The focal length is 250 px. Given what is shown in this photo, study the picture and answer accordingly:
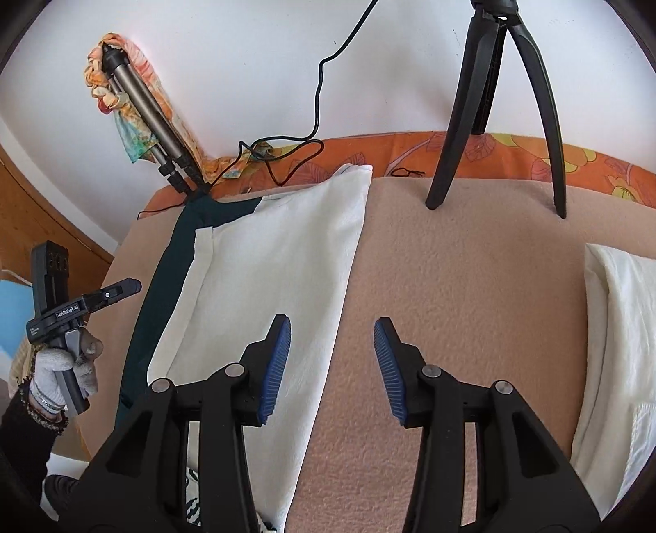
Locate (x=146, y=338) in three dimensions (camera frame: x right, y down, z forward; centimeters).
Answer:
(-21.9, 9.5, 23.4)

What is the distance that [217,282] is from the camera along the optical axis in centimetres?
21.8

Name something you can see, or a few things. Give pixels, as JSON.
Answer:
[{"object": "folded white garment", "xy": [615, 328]}]

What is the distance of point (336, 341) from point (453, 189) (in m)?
0.159

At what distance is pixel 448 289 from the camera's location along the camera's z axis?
15.7 centimetres

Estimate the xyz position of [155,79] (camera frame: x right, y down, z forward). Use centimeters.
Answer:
(-25.5, -26.4, 23.2)

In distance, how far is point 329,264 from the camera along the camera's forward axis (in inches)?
7.74

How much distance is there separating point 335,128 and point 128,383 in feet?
1.363

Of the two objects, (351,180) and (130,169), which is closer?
(351,180)

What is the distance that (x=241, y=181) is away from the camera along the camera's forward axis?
0.325 m

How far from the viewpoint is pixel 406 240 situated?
0.188m

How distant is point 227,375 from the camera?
0.074 metres

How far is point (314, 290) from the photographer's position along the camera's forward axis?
190mm

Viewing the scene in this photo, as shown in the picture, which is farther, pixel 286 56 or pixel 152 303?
pixel 152 303

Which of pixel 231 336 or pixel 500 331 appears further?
pixel 231 336

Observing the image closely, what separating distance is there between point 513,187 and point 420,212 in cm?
9.4

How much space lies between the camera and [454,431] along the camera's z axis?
0.049 metres

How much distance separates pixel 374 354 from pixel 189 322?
16.5 centimetres
